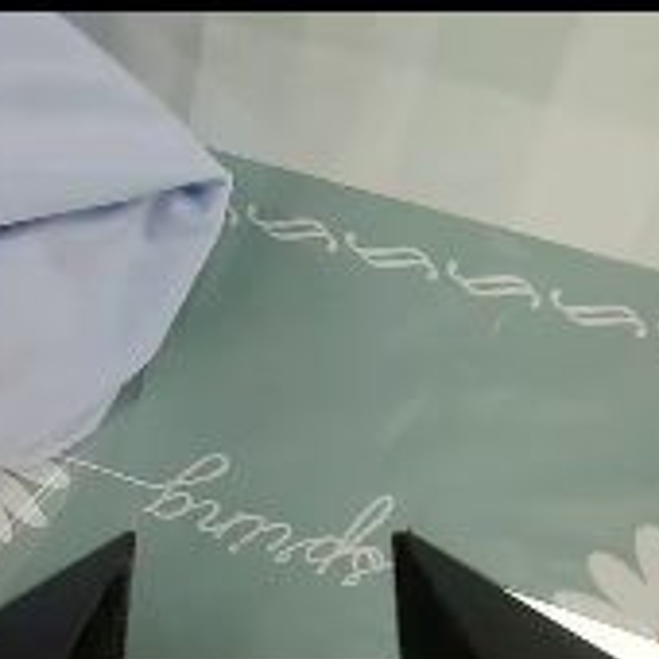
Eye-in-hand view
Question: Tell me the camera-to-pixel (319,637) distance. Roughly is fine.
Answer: That's 369 millimeters.

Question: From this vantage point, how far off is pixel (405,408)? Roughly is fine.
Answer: Roughly 331 millimeters from the viewpoint.

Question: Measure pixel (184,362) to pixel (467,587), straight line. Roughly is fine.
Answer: Roughly 199 millimeters.

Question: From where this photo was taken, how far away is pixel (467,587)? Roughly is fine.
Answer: 161 millimeters.

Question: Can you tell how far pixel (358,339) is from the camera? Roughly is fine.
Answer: I'd say 326 millimeters.

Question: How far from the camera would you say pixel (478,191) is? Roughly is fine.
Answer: About 306 millimeters.

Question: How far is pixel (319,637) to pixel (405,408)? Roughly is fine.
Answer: Roughly 112 millimeters in a straight line.

